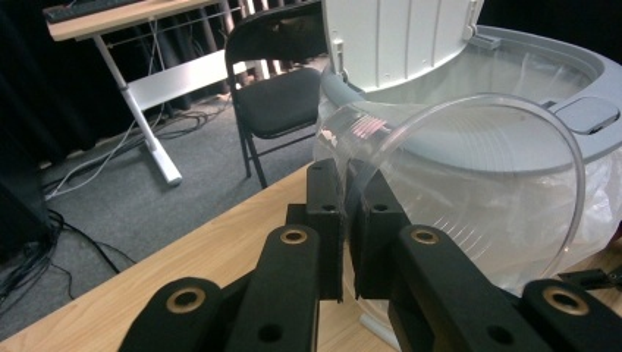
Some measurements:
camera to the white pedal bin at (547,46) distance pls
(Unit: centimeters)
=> 25.8 cm.
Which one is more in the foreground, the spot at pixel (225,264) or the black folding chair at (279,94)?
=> The spot at pixel (225,264).
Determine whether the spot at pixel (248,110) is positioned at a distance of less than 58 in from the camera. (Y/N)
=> Y.
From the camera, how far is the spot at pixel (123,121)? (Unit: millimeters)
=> 1855 mm.
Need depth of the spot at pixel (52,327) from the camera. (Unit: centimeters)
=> 39.6 cm.
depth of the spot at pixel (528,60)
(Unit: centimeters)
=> 27.4 cm.
